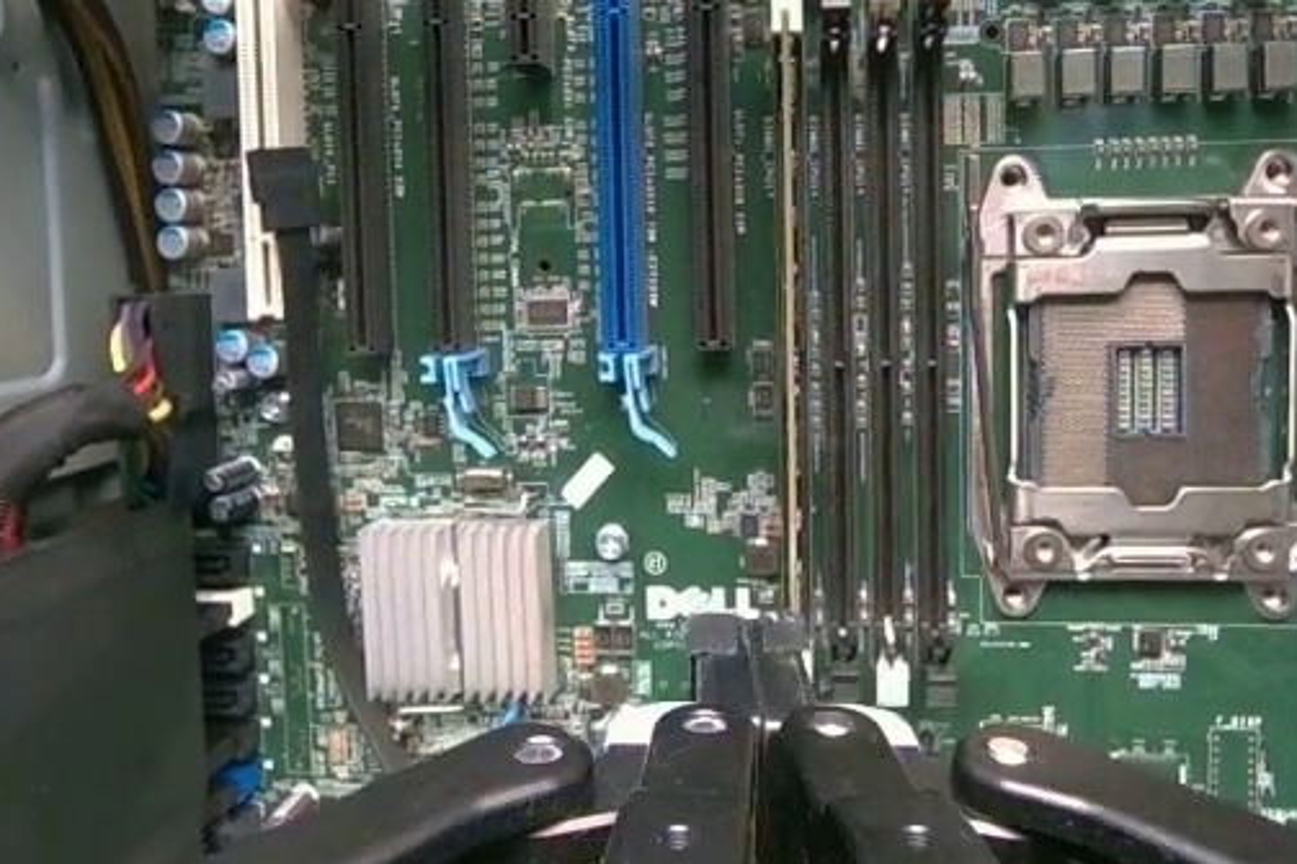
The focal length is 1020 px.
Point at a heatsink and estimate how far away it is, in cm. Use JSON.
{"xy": [452, 591], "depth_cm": 23.7}
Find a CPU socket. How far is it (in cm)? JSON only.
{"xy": [1159, 354], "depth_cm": 22.0}
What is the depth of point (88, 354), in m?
0.230
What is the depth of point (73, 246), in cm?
22.7
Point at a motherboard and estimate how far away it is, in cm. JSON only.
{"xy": [826, 140], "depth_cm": 22.5}
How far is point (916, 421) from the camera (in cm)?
22.7
